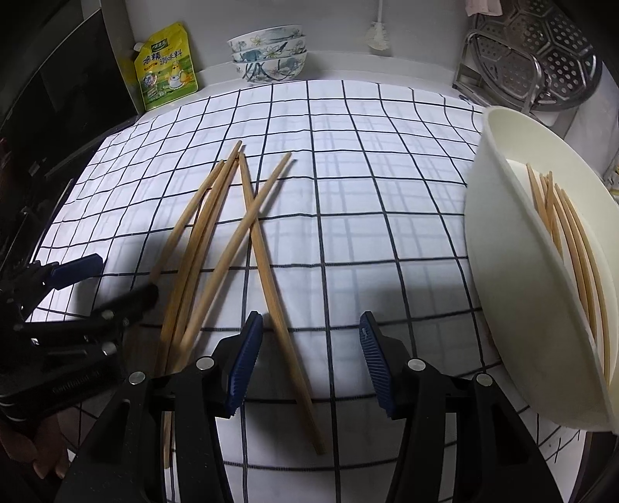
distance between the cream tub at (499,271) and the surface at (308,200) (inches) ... 5.3
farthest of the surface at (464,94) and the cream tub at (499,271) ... surface at (464,94)
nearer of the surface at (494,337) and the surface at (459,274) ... surface at (494,337)
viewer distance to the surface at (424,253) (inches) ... 5.8
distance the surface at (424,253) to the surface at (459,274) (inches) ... 1.2
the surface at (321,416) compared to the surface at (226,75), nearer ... surface at (321,416)
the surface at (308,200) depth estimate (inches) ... 6.7
